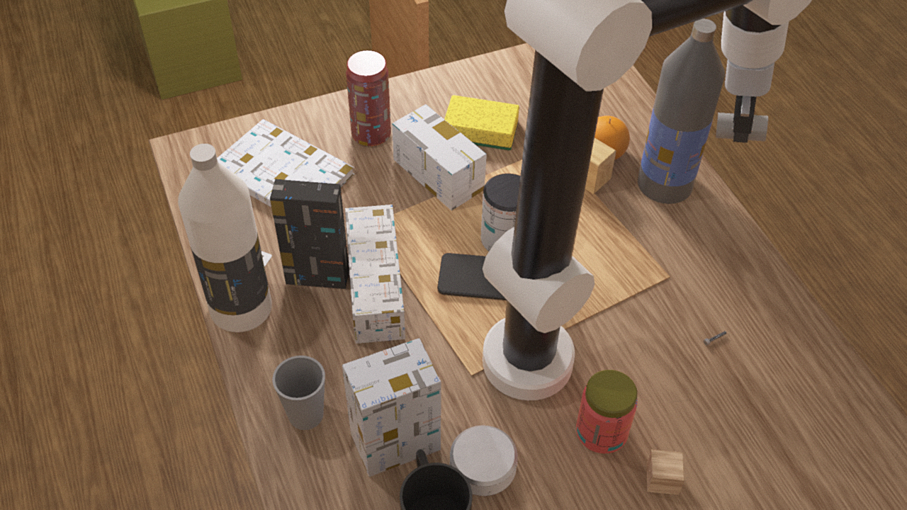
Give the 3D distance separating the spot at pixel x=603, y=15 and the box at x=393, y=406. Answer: 0.53 m.
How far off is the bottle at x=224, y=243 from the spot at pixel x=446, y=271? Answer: 0.35 m.
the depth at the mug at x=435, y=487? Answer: 1.27 m.
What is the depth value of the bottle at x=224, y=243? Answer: 1.29 m.
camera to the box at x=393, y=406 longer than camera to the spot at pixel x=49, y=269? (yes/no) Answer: No.
